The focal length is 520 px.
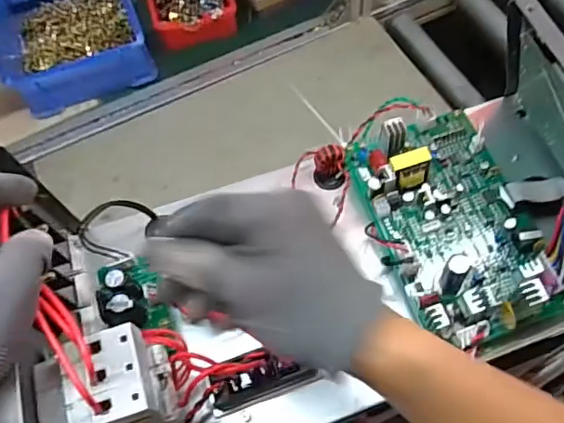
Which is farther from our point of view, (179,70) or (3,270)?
(179,70)

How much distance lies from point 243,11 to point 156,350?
69.2 cm

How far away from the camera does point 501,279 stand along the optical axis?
398mm

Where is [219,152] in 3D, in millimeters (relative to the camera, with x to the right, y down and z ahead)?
(-95, -92, 840)

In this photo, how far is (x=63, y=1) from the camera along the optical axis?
0.971m

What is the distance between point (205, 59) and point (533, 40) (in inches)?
24.26

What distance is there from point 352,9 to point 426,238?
58.0 cm

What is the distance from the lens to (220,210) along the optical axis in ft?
0.849

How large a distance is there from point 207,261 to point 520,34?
31.2 centimetres

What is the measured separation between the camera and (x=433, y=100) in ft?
2.617

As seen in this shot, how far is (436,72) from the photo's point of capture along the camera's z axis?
839 mm

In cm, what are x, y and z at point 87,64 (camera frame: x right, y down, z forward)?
(-28.8, -22.1, 83.3)

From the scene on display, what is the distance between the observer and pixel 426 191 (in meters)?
0.425

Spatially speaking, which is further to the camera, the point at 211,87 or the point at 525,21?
the point at 211,87

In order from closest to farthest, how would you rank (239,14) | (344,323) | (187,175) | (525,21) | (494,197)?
(344,323), (525,21), (494,197), (187,175), (239,14)

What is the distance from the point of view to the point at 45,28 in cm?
93.5

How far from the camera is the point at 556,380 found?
0.601m

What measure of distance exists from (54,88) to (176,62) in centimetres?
18.7

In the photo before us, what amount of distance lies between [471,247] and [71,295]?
33.0 centimetres

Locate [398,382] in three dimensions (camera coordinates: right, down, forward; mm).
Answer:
(54, 80, 236)

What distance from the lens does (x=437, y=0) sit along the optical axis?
94.4 centimetres

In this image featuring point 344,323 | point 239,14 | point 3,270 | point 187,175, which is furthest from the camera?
point 239,14

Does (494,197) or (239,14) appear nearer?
(494,197)
